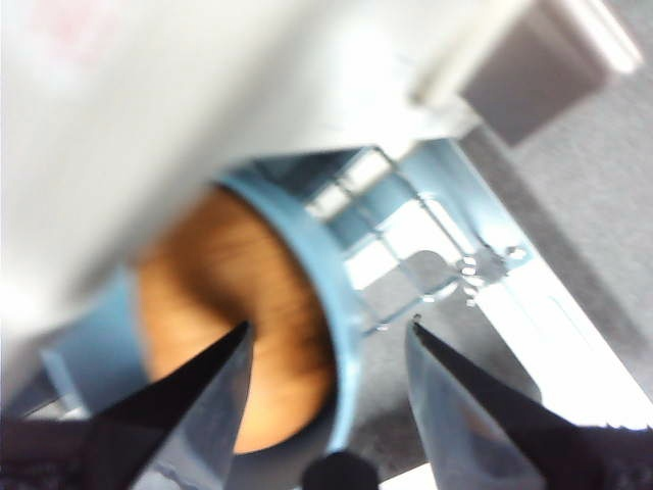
Which way, and how far, should the hand shift sideways to be centered on the potato at (240, 310)? Answer in a sentence.
In the left-right direction, the potato at (240, 310) is displaced from the claw by 29 mm left.
Compute the distance along the gripper's forward axis from the finger tips to the potato at (240, 310). Answer in a sentence.
The gripper's remaining advance to be level with the potato at (240, 310) is 9 mm.
